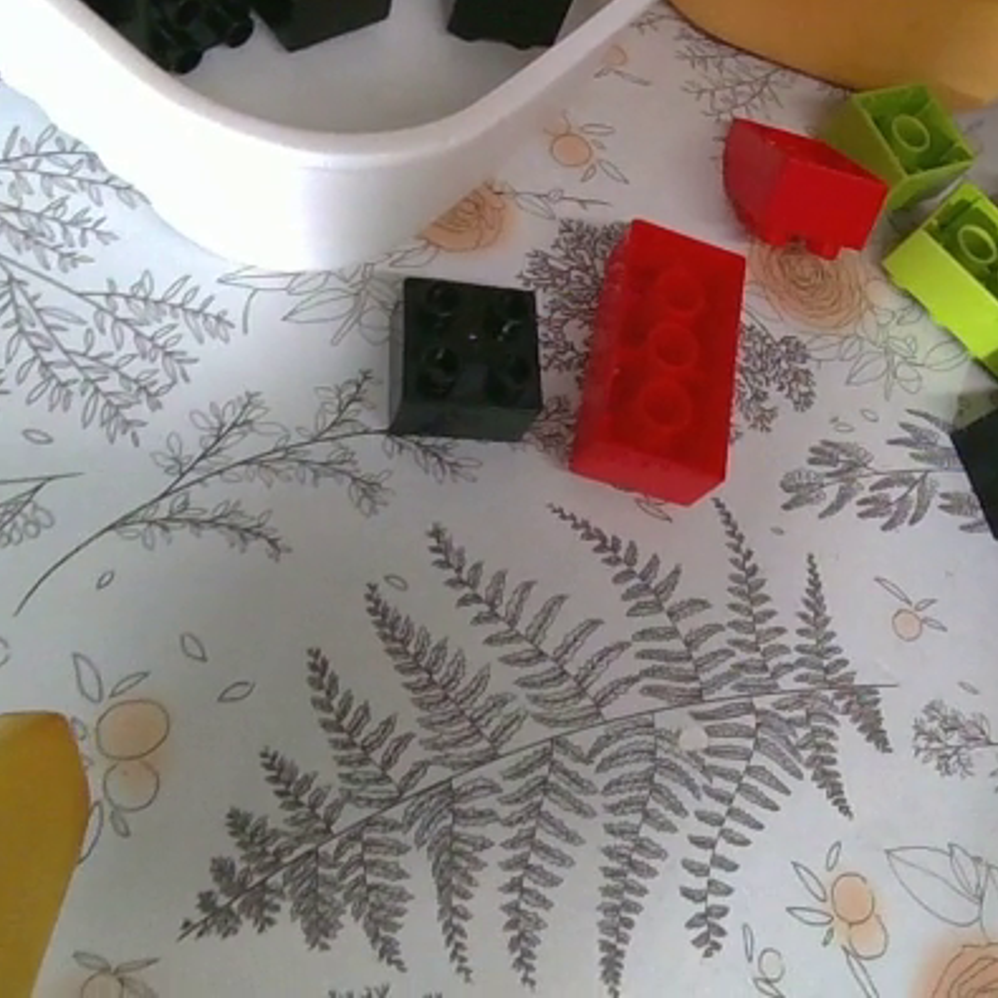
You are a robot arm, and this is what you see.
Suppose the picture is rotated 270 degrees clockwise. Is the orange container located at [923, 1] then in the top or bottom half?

Top.

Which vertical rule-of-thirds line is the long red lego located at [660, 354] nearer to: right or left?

Right.

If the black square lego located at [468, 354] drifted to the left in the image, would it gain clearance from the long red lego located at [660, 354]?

Yes.

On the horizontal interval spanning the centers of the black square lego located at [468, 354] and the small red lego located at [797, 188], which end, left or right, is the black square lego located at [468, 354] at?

Left.

